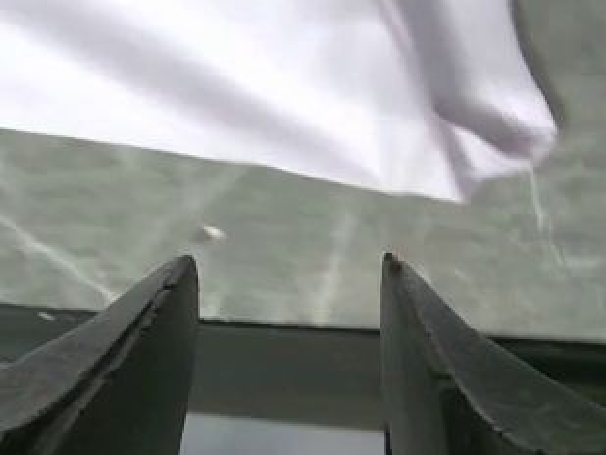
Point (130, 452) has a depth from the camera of 10 centimeters.
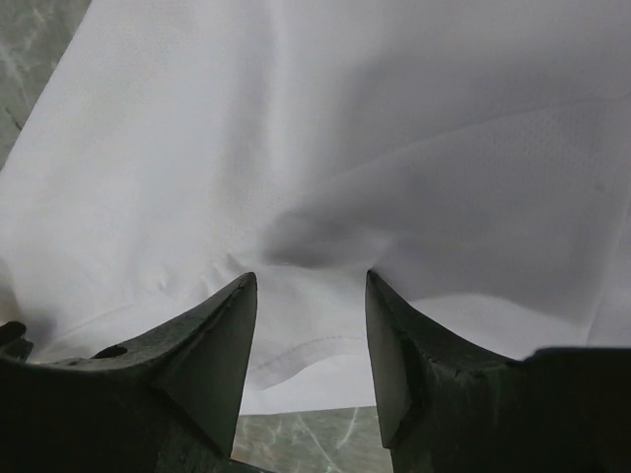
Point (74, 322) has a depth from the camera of 31 centimeters.
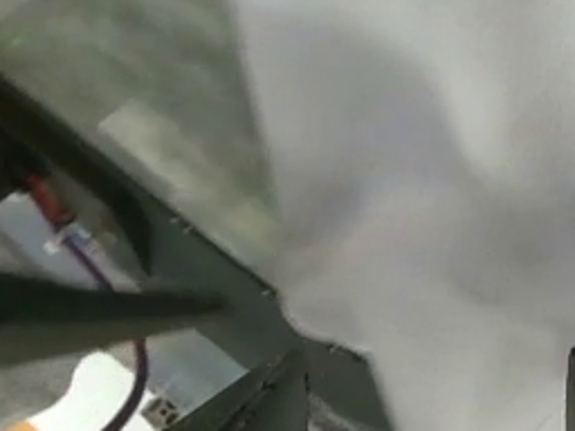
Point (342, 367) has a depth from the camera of 33 centimeters.
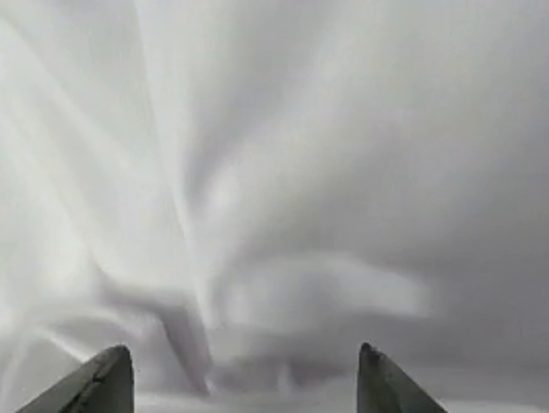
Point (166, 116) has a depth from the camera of 18 centimeters.
